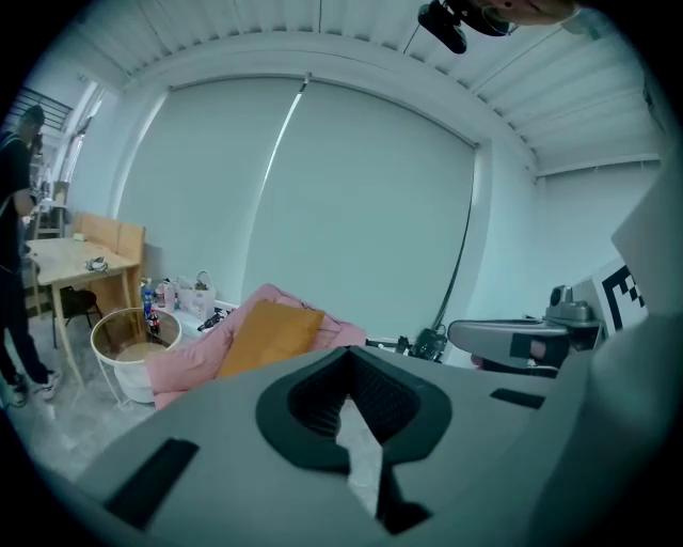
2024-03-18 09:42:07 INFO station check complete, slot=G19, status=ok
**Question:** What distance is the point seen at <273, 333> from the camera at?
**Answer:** Depth: 55cm.

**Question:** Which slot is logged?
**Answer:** G19

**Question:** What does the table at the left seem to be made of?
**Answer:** Light-coloured wood

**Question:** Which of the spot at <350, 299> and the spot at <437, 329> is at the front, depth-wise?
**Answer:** Going with the spot at <350, 299>.

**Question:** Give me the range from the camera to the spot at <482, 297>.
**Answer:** About 109cm.

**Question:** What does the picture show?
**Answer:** A fisheye view of a bright room with large covered windows, a pink seat with a cushion, a table, and a person standing at the left, with a gripper in the foreground.

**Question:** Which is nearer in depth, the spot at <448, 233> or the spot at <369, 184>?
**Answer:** I'd say the spot at <369, 184>.

